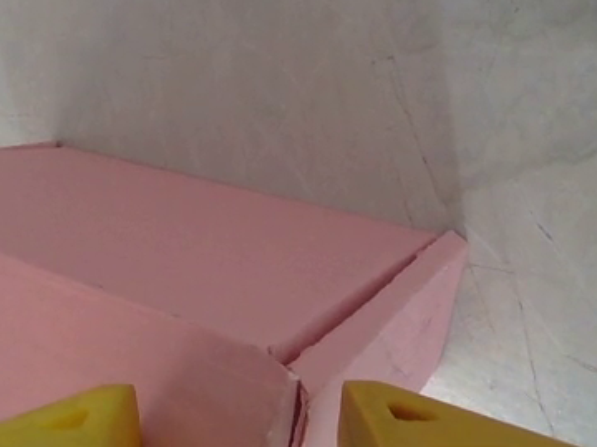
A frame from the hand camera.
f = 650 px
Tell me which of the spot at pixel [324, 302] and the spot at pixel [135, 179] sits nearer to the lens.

spot at pixel [324, 302]

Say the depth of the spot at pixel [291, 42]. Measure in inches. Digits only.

7.5

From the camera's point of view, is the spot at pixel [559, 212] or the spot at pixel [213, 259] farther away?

spot at pixel [559, 212]

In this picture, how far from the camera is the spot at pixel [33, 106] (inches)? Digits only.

9.5

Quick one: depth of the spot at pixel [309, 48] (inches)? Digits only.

7.4

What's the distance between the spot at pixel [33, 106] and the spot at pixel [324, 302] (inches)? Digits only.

6.8

